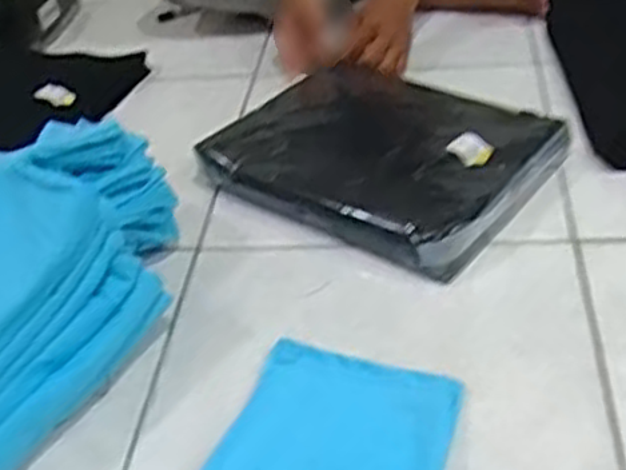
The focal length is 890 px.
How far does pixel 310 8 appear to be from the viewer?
4.412 feet

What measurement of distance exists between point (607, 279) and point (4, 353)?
541 mm

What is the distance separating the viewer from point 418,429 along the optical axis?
70.8cm

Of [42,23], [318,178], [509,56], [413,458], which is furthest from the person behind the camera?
[42,23]

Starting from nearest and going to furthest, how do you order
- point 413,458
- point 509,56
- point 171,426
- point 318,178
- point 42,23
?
1. point 413,458
2. point 171,426
3. point 318,178
4. point 509,56
5. point 42,23

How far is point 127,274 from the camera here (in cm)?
79.8

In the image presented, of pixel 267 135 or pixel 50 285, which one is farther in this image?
pixel 267 135

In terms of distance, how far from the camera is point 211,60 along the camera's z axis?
1.267m

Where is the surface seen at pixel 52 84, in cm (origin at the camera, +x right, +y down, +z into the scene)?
(-34.9, -20.1, 120.7)

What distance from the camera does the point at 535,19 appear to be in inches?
49.53

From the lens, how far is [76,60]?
4.266 ft

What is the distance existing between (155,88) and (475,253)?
22.68 inches

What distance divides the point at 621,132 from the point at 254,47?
1.806 ft

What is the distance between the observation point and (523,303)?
32.25 inches

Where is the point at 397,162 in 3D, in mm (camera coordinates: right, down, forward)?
(90, -78, 949)

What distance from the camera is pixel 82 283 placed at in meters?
0.760

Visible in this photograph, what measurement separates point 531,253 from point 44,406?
1.568 ft

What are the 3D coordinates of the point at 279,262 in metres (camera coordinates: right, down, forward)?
(-0.034, 0.028, 0.906)

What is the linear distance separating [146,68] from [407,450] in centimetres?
76.1

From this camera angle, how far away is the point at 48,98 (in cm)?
117.9

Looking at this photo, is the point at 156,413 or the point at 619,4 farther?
the point at 619,4

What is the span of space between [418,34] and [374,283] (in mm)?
537

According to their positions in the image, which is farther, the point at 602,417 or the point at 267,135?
the point at 267,135
